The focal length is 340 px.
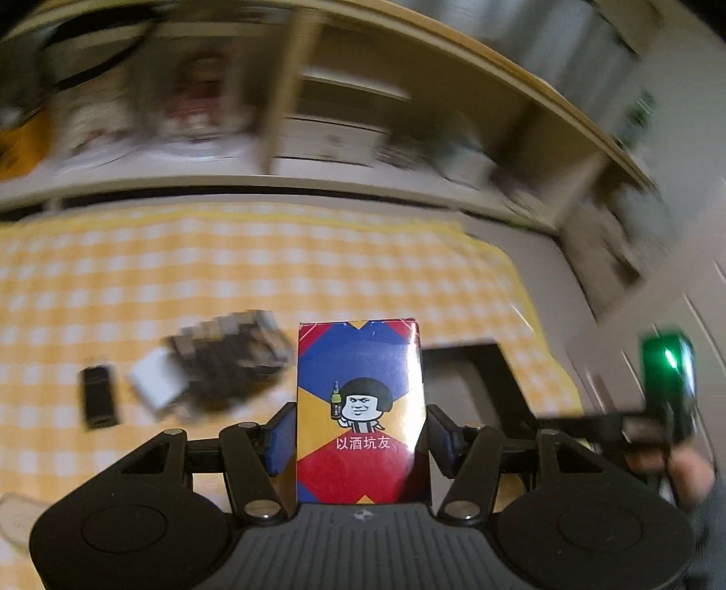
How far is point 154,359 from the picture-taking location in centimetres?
22.7

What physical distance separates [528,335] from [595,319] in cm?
31.9

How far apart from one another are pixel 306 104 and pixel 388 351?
1.613ft

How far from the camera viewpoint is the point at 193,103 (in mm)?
365

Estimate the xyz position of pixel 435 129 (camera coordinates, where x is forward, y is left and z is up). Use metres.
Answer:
(0.631, -0.160, 0.441)

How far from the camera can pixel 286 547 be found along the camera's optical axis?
4.9cm

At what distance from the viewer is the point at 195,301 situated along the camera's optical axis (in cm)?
28.7

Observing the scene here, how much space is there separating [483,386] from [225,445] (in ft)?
0.981

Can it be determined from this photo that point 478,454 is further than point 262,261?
No

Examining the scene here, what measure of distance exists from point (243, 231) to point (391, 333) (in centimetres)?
27.1

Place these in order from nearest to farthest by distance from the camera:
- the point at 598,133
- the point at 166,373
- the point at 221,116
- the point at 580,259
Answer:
the point at 166,373
the point at 221,116
the point at 598,133
the point at 580,259

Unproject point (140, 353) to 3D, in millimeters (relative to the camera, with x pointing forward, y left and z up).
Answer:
(247, 189, -18)

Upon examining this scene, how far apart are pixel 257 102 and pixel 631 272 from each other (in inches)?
30.82

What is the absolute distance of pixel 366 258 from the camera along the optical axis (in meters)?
0.401

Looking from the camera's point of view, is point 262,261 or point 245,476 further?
point 262,261

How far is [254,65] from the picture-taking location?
347 millimetres

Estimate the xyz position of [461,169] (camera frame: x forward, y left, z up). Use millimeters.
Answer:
(604, -199, 325)

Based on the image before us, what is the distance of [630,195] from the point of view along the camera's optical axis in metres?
0.544

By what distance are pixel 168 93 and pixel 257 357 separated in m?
0.450

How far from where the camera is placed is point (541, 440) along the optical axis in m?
0.086

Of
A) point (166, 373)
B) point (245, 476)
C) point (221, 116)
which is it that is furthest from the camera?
point (221, 116)

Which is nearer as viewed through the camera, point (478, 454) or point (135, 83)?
point (478, 454)

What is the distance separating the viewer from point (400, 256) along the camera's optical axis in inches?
16.79
